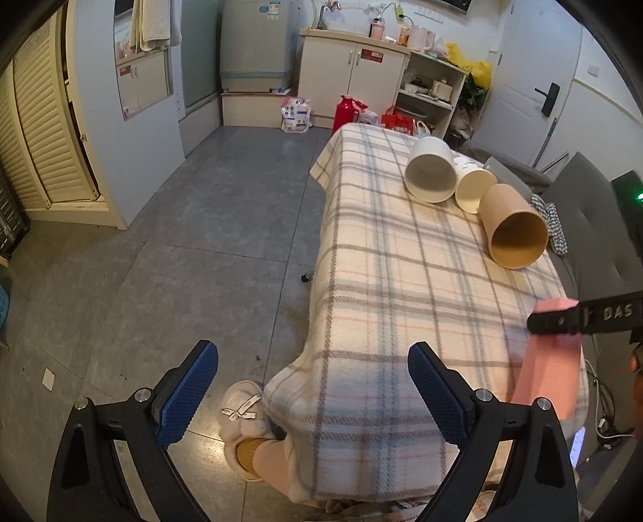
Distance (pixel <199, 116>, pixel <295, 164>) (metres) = 0.78
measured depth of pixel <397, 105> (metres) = 1.47
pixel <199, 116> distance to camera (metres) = 1.25
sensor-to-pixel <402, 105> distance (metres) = 1.49
